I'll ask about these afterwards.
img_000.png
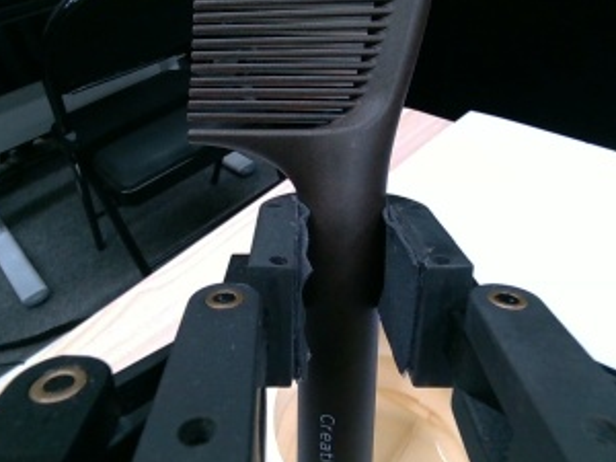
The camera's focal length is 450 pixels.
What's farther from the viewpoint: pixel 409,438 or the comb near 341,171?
pixel 409,438
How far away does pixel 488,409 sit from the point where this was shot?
around 0.070 m
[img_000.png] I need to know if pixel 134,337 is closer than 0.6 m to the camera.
yes
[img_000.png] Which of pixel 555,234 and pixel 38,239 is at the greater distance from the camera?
pixel 38,239
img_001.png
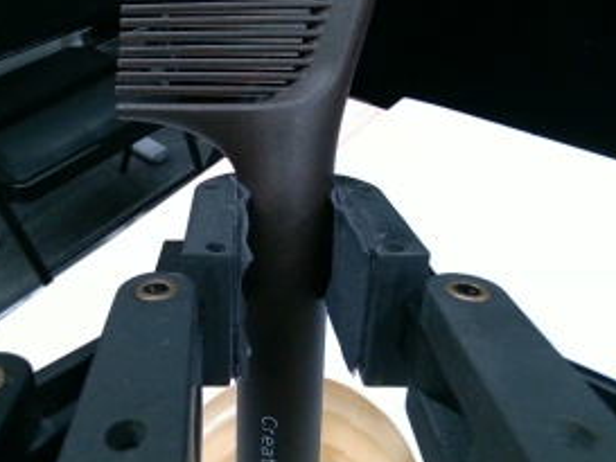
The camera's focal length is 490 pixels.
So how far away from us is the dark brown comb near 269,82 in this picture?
around 0.095 m
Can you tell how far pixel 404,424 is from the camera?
around 0.261 m
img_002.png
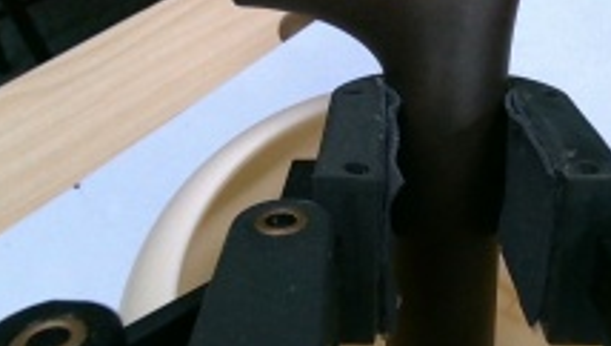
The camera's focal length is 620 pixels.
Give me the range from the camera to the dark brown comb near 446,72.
around 0.094 m
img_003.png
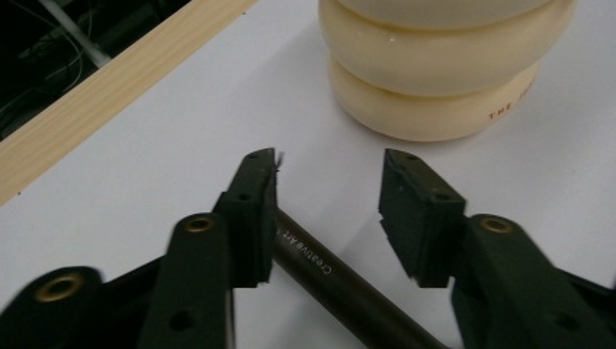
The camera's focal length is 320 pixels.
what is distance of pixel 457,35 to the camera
around 0.105 m
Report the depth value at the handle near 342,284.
around 0.119 m
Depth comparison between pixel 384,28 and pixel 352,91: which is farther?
pixel 352,91
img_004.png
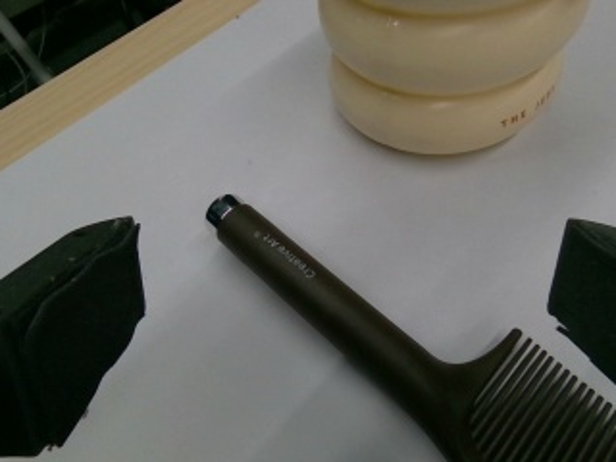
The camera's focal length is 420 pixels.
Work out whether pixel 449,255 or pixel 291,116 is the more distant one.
pixel 291,116
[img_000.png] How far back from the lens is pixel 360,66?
around 0.095 m
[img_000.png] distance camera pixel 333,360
around 0.104 m
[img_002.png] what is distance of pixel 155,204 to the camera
around 0.239 m
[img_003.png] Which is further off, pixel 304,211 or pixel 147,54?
pixel 147,54
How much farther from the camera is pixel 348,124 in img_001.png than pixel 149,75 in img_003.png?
0.228 m
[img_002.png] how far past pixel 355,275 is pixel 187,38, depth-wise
around 0.244 m
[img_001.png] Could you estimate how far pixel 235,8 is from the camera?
around 0.093 m
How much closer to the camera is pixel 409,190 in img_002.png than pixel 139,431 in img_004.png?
0.040 m
